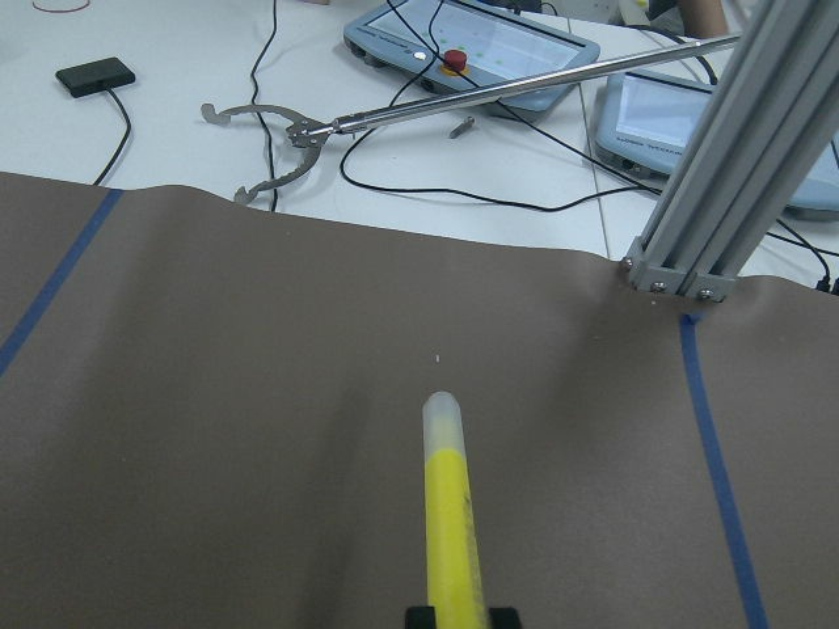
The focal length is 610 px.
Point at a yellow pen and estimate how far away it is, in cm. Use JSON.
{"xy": [455, 595], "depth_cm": 15.5}
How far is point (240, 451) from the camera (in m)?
0.306
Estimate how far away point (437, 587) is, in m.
0.159
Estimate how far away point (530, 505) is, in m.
0.304
